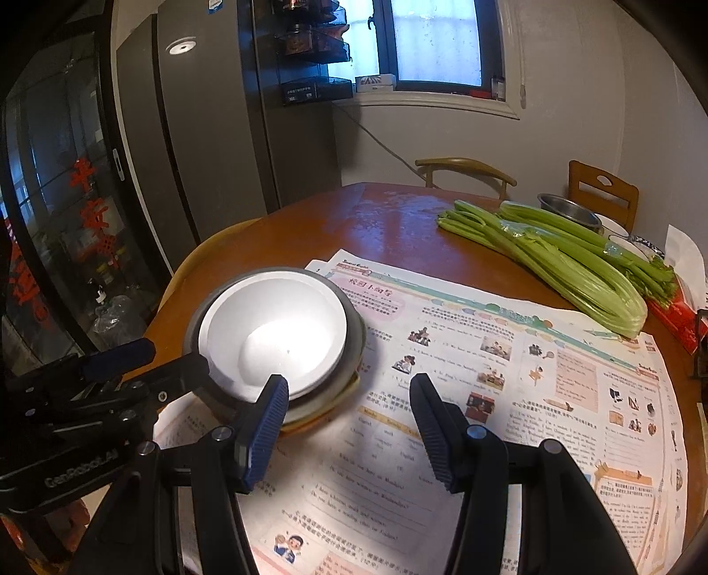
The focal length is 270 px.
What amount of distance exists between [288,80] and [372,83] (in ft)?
1.582

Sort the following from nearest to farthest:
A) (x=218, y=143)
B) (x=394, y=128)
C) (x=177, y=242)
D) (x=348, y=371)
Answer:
(x=348, y=371) → (x=218, y=143) → (x=394, y=128) → (x=177, y=242)

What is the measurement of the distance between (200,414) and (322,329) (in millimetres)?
152

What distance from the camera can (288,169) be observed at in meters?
0.932

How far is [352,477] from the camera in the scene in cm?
17.7

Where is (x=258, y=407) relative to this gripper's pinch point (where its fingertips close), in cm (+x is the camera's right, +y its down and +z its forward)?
(-3.5, -0.1, -3.8)

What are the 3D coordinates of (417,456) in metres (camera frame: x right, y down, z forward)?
(0.052, 0.114, 0.185)

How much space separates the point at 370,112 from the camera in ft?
3.563

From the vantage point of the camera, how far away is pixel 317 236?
466mm

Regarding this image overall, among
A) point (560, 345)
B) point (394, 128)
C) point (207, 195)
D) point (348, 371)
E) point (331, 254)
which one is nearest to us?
point (348, 371)

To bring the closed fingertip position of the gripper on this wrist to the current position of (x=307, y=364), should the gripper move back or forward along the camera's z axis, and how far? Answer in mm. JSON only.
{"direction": "forward", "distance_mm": 63}

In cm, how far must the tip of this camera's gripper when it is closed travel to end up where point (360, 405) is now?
10.7

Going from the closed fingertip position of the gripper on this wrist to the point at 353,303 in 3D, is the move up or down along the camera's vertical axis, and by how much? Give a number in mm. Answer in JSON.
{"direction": "up", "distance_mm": 44}

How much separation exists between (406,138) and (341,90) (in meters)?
0.424

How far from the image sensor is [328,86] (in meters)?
0.747

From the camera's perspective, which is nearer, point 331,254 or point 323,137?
point 331,254

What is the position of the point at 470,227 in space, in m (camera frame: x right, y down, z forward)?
(0.209, -0.143, 0.428)

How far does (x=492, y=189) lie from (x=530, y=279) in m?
1.046

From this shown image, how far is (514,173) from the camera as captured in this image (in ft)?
3.366

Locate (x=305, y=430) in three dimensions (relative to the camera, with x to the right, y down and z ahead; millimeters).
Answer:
(-38, 101, 208)

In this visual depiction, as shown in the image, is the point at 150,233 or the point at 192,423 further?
the point at 150,233

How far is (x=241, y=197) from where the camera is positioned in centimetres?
87.8

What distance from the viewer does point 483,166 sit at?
3.349ft

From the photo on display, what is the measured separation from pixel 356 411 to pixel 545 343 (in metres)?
0.220

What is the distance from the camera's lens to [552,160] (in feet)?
2.921

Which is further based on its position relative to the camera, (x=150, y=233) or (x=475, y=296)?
(x=150, y=233)

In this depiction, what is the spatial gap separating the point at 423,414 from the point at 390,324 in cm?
20.1
